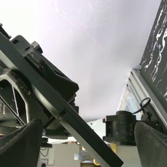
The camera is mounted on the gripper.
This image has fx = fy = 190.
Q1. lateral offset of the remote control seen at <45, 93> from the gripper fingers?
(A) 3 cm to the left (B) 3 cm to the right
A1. (A) 3 cm to the left

